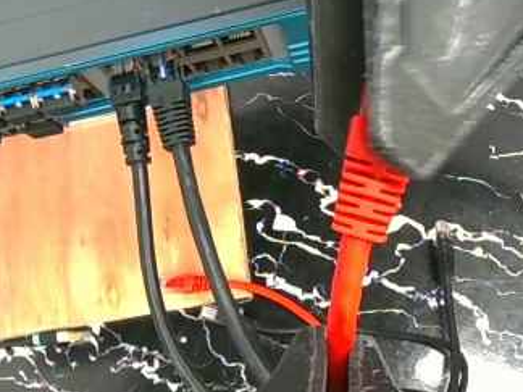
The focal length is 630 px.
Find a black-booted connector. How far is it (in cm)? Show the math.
Location: (126, 89)
Endpoints: (123, 73), (138, 161)
Span in the image = √((138 − 123)² + (161 − 73)²) = 89 px
Real span ≈ 3.2 cm
Distance from the camera = focal length × real span / span in the image = 630 × 3.2 / 89 = 22.7 cm
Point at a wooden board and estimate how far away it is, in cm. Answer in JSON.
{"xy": [58, 258], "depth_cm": 50.9}
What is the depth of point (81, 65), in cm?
21.1
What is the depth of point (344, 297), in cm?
12.6
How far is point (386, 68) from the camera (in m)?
0.103
